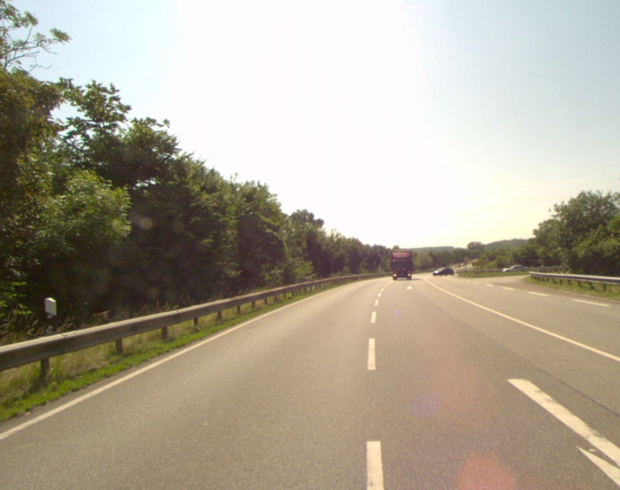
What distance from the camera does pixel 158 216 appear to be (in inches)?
806

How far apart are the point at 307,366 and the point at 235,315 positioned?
9.22 metres

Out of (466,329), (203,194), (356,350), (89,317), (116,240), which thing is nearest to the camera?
(356,350)

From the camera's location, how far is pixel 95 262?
1782 cm

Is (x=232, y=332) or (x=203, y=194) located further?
(x=203, y=194)

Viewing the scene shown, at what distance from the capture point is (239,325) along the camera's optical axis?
14.3 meters

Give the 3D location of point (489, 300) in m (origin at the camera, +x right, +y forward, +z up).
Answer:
(7.71, 19.79, -2.35)

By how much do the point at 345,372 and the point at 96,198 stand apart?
10.6 metres

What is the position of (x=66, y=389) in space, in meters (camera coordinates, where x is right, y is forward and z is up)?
(-3.32, 7.31, -2.03)

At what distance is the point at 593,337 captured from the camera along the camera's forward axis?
9.34 meters

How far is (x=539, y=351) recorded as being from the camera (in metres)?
8.15

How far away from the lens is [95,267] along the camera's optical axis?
722 inches

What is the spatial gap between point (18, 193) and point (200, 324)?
17.6 feet

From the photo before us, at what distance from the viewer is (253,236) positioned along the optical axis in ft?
121

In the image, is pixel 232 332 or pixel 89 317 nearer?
pixel 232 332

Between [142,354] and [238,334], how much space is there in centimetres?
288

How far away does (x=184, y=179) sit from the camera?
74.2 feet

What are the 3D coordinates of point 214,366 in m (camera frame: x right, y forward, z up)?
(-1.55, 8.47, -2.07)

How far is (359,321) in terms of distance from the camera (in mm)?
14156

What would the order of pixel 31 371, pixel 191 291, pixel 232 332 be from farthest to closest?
1. pixel 191 291
2. pixel 232 332
3. pixel 31 371

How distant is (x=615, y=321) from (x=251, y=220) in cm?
2749

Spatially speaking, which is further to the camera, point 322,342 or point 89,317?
point 89,317

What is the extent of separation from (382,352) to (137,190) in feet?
57.6
